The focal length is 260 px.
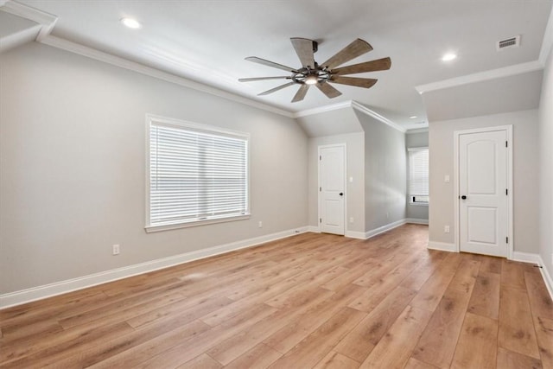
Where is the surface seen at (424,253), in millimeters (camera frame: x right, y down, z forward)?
(2585, 1206, 4559)

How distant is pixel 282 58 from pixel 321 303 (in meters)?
2.95

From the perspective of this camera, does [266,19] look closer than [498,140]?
Yes

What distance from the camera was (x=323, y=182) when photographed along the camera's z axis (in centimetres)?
646

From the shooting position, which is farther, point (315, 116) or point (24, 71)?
point (315, 116)

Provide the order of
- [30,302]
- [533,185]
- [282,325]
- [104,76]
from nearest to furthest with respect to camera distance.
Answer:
1. [282,325]
2. [30,302]
3. [104,76]
4. [533,185]

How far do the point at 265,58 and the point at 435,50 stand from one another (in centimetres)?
206

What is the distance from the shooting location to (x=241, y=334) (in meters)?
2.14

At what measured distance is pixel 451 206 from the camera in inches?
187

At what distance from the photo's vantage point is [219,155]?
459 cm

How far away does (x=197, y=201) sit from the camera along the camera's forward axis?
426cm

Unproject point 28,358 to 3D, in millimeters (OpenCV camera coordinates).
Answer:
(-1765, 1238, 1863)

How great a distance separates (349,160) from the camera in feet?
19.8

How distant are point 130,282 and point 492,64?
5.50 m

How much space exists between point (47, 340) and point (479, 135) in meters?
6.23

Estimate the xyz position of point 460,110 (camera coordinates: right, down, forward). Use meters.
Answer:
(3.15, -1.27, 4.47)

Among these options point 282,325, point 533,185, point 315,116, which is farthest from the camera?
point 315,116

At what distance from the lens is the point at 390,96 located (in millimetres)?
4758

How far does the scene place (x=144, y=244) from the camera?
3.60 m

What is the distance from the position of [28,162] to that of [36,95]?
72 centimetres

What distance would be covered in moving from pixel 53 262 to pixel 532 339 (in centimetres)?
455

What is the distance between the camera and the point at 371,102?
5172 mm
